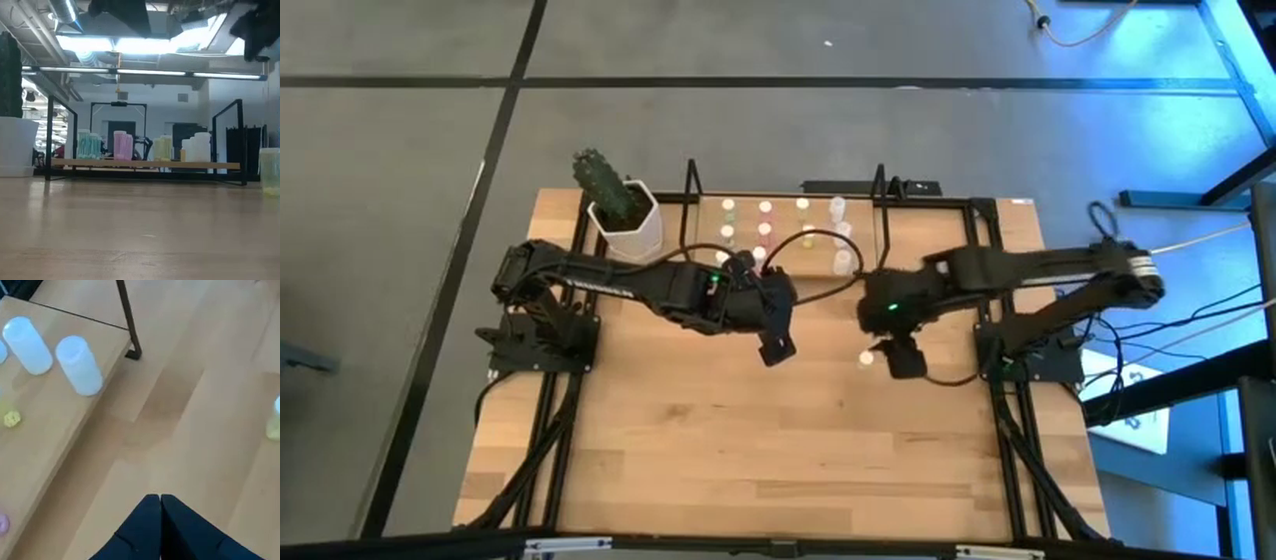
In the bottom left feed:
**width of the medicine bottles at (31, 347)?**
3 centimeters

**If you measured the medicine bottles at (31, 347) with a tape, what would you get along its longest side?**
6 centimeters

